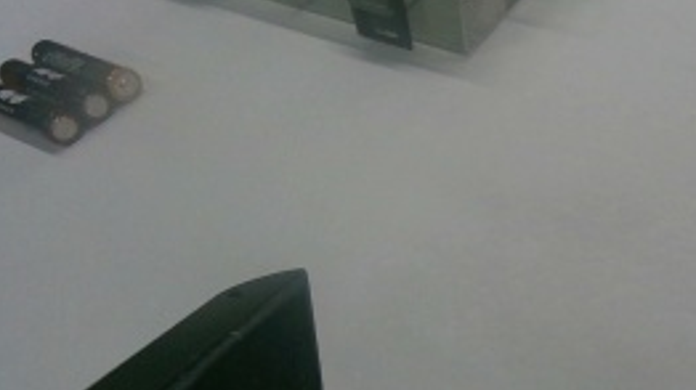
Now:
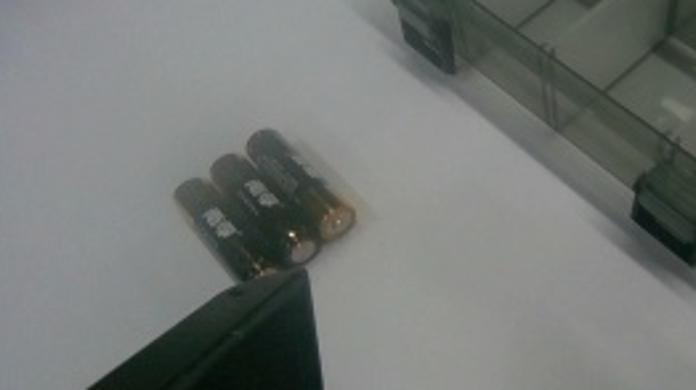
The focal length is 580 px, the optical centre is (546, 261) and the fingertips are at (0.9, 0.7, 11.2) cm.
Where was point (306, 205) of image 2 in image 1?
[92, 73]
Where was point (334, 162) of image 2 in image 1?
[117, 61]
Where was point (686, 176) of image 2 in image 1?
out of view
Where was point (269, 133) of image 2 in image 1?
[50, 42]
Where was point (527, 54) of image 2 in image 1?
out of view
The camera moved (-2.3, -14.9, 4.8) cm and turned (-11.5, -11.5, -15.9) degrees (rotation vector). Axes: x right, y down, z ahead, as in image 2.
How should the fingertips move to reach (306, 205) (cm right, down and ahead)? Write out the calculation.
Match in image 1: (92, 73)
Lens distortion: small
Corrected for the turn = (92, 73) rotated by (11.5, 11.5, 15.9) degrees = (299, -138)
Shift in y = -138 - 205 = -343 px
Pixels from centre = -138 - 261 = -399 px
Depth = (focal length * move down - pixels from centre * move ahead) / shift = (580 * (-14.9) - (-399) * 4.8) / (-343) = (-8642 - (-1915.2)) / (-343) = -6726.8 / (-343) = 19.6 cm
Right of the camera = (x - centre x) * depth / focal length = (306 - 546) * 19.6 / 580 = -8.1 cm
Down from the camera = (y - centre y) * depth / focal length = (205 - 261) * 19.6 / 580 = -1.9 cm
From the fingertips = (right, down, depth) - fingertips = (-8.1, -1.9, 19.6) - (0.9, 0.7, 11.2) = (-9.0, -2.6, 8.4) cm
Between the fingers? no
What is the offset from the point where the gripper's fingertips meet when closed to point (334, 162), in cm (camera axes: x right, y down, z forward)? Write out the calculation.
Match in image 1: (117, 61)
Lens distortion: small
Corrected for the turn = (117, 61) rotated by (11.5, 11.5, 15.9) degrees = (323, -146)
Shift in y = -146 - 162 = -308 px
Pixels from centre = -146 - 261 = -407 px
Depth = (focal length * move down - pixels from centre * move ahead) / shift = (580 * (-14.9) - (-407) * 4.8) / (-308) = (-8642 - (-1953.6)) / (-308) = -6688.4 / (-308) = 21.7 cm
Right of the camera = (x - centre x) * depth / focal length = (334 - 546) * 21.7 / 580 = -7.9 cm
Down from the camera = (y - centre y) * depth / focal length = (162 - 261) * 21.7 / 580 = -3.7 cm
From the fingertips = (right, down, depth) - fingertips = (-7.9, -3.7, 21.7) - (0.9, 0.7, 11.2) = (-8.8, -4.4, 10.5) cm
Between the fingers? no
